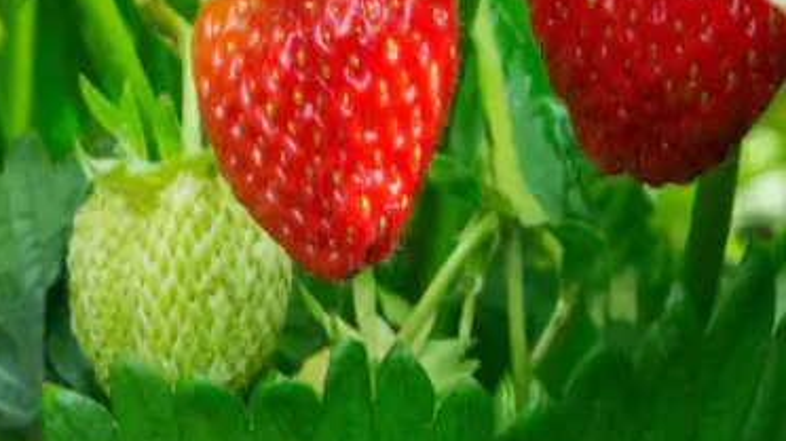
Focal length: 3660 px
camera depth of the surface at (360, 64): 34.1 centimetres.
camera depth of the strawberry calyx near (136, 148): 36.9 centimetres.
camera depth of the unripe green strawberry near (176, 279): 36.0 centimetres.
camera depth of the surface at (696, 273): 37.5 centimetres.
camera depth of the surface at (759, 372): 35.6 centimetres.
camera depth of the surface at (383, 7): 34.2 centimetres.
